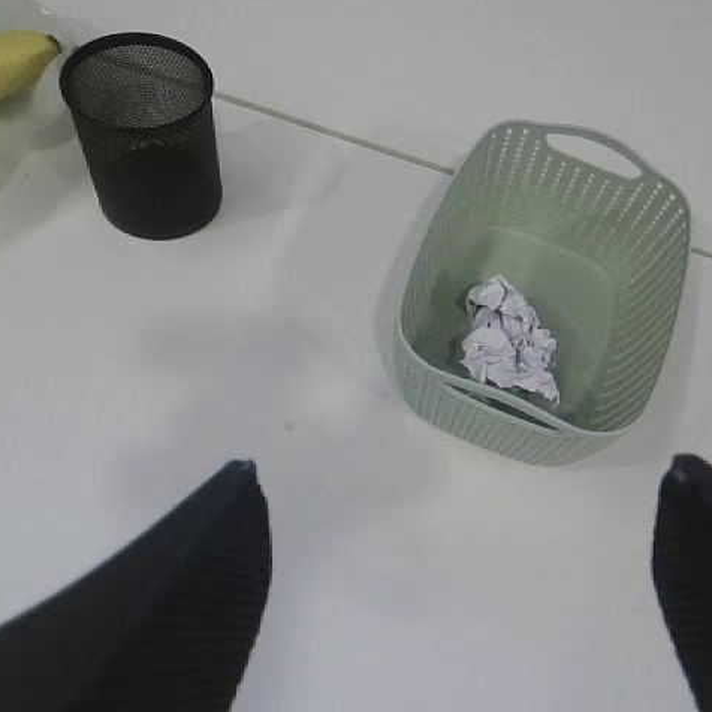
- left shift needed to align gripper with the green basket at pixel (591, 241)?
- No
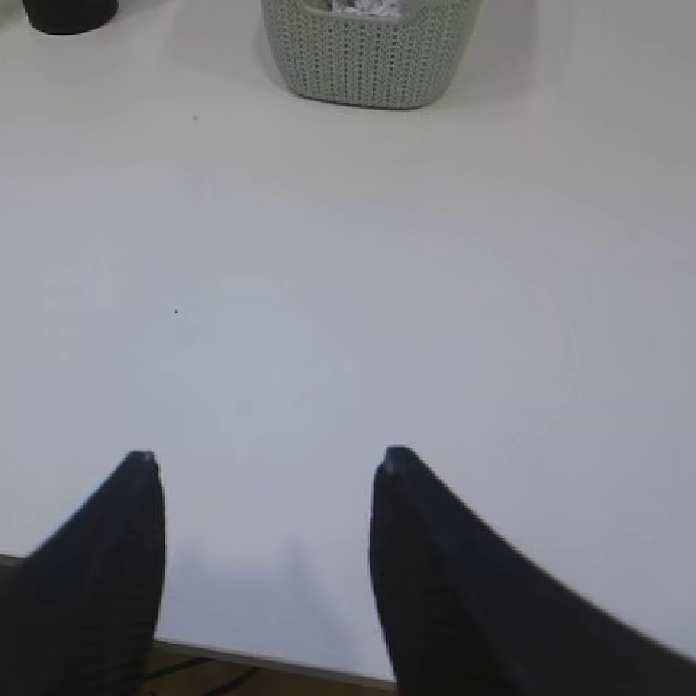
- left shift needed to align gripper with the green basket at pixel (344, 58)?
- No
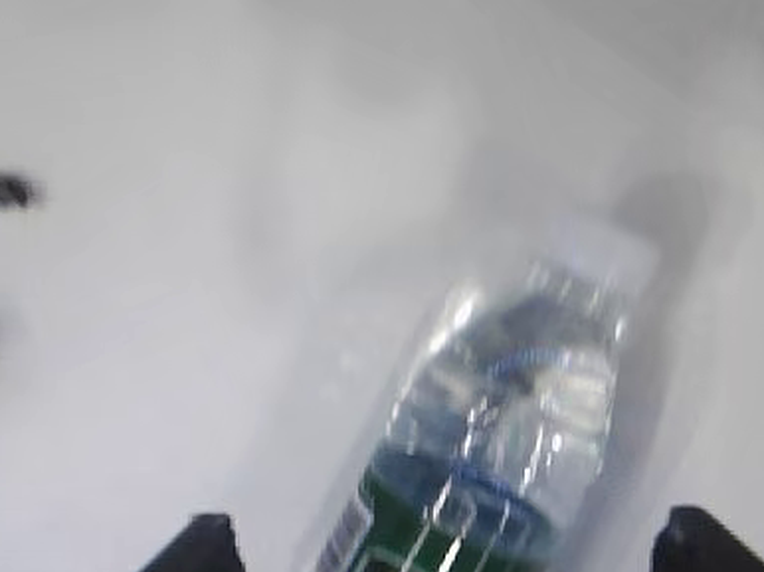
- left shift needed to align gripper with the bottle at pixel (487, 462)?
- No
